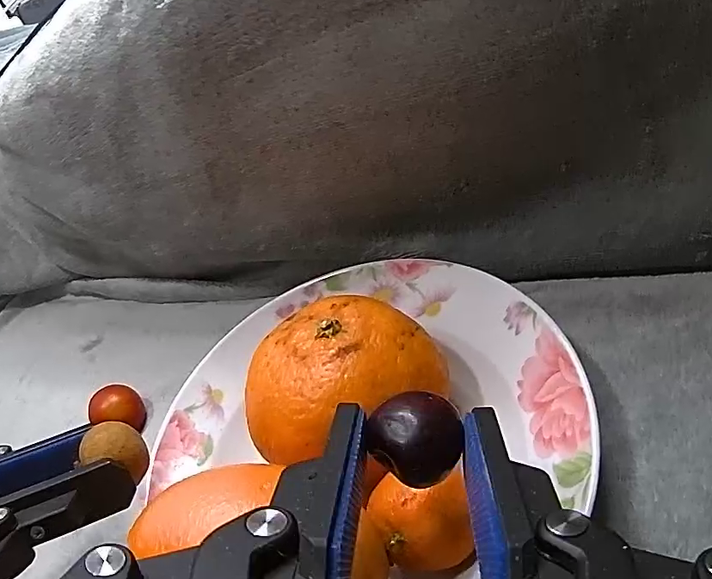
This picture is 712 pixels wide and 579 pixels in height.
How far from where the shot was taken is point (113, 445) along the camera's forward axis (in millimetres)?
163

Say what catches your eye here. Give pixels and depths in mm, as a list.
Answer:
- dark purple fruit [414,438]: 117 mm
- plate [543,329]: 177 mm
- smaller orange [419,523]: 144 mm

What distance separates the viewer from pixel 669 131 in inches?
6.29

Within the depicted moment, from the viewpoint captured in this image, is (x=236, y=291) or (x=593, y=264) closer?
(x=593, y=264)

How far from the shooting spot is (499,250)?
0.752 ft

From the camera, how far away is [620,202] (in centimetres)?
19.0

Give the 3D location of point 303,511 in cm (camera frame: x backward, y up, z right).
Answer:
(-8.5, -3.8, -1.0)

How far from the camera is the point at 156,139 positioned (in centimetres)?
23.1

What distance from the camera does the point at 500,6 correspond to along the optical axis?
0.486 feet

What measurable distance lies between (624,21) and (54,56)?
260 mm

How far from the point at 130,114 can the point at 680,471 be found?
270 mm

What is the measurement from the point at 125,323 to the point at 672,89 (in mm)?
353

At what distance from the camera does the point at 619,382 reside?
0.591 ft

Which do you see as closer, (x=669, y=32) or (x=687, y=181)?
(x=669, y=32)

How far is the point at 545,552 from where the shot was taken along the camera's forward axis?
0.241 ft

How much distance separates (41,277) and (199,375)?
288mm

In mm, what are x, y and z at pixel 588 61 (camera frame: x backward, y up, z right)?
(-152, 76, 76)

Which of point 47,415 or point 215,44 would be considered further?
point 47,415
